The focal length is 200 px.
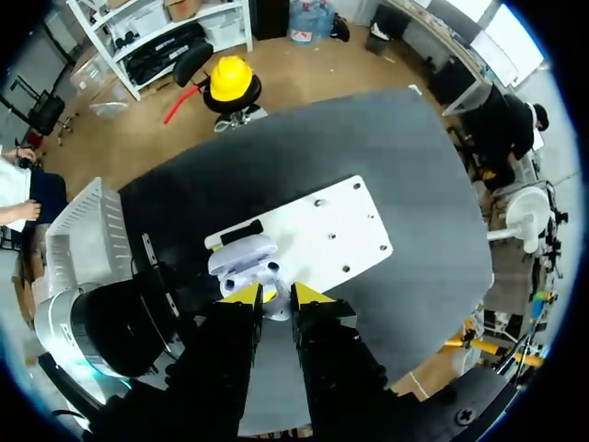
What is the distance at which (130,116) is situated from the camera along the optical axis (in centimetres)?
119.1

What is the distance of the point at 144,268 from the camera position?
300 mm

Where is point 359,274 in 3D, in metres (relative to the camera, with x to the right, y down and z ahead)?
(0.133, 0.106, 0.314)

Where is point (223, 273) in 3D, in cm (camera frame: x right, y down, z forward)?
(-4.3, 4.2, 12.9)

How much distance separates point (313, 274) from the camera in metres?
0.31

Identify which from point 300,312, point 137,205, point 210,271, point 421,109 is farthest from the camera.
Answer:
point 421,109

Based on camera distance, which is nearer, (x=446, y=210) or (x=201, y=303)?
(x=201, y=303)

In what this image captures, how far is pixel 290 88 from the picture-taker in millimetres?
1246

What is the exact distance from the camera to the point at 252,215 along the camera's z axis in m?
0.33

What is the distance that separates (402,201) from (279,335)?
346 mm

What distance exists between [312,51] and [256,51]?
526 millimetres

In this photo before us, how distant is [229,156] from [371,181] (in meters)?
0.27

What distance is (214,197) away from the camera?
1.081ft

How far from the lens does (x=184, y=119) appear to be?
1.19m

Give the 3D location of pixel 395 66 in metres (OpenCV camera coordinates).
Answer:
(1.201, -1.593, 1.378)

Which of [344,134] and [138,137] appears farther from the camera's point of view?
[138,137]

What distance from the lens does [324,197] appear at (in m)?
0.33

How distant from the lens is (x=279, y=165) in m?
0.34

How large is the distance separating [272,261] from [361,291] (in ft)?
0.82

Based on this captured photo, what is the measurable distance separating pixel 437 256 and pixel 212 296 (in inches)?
18.33

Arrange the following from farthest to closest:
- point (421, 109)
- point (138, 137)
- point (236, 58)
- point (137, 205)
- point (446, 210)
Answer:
point (138, 137), point (236, 58), point (421, 109), point (446, 210), point (137, 205)

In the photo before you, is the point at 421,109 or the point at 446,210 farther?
the point at 421,109

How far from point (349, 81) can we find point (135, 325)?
5.936 feet
